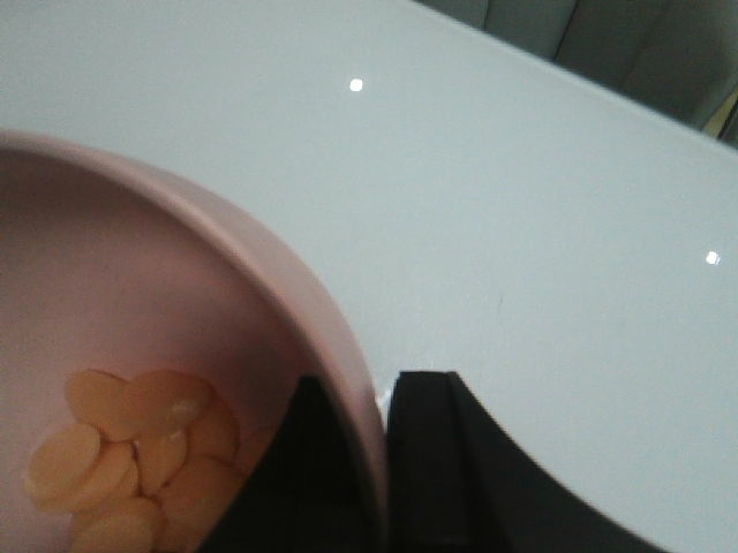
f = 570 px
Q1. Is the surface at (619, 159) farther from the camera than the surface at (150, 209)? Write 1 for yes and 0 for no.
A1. 1

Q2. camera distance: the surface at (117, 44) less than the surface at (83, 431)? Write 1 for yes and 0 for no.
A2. 0

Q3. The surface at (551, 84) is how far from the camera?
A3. Roughly 59.8 centimetres

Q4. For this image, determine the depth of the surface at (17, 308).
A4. Roughly 14.3 centimetres

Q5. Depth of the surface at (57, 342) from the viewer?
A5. Roughly 14.9 centimetres

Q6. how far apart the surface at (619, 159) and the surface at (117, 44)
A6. Roughly 50.9 centimetres

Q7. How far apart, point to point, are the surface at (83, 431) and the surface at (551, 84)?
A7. Roughly 57.0 centimetres

